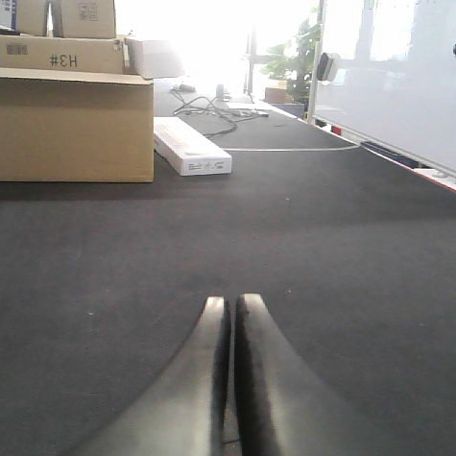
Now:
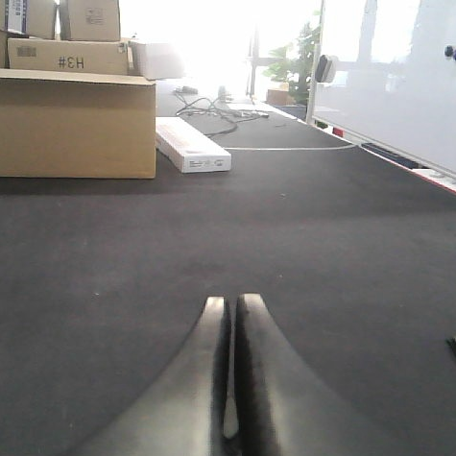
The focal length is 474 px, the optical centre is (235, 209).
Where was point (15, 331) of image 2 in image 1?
[0, 359]
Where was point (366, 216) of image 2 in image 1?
[375, 222]
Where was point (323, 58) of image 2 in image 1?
[324, 55]
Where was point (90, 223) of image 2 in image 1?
[84, 232]
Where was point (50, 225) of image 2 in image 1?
[41, 234]
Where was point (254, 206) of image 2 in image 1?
[258, 212]
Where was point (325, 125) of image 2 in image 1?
[325, 123]
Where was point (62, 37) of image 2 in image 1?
[55, 34]
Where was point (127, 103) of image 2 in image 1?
[123, 103]
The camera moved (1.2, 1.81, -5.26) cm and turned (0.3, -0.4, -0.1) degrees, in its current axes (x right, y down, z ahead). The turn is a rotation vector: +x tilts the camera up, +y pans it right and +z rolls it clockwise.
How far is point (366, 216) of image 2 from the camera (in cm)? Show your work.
In image 1: (375, 222)
Lens distortion: small
Corrected for the turn = (375, 222) rotated by (-0.3, 0.4, 0.1) degrees = (379, 225)
Shift in x = 379 - 366 = 13 px
Pixels from centre = 379 - 235 = 144 px
Depth = (focal length × move right - pixels from centre × move ahead) / shift = (474 × 1.2 - 144 × (-5.26)) / 13 = (568.8 - (-757.44)) / 13 = 1326.24 / 13 = 102.0 cm
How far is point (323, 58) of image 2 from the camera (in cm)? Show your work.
In image 1: (324, 55)
Lens distortion: small
Corrected for the turn = (324, 55) rotated by (-0.3, 0.4, 0.1) degrees = (328, 58)
Shift in x = 328 - 323 = 5 px, too small to triangulate
Estimated depth ≈ 206.2 cm
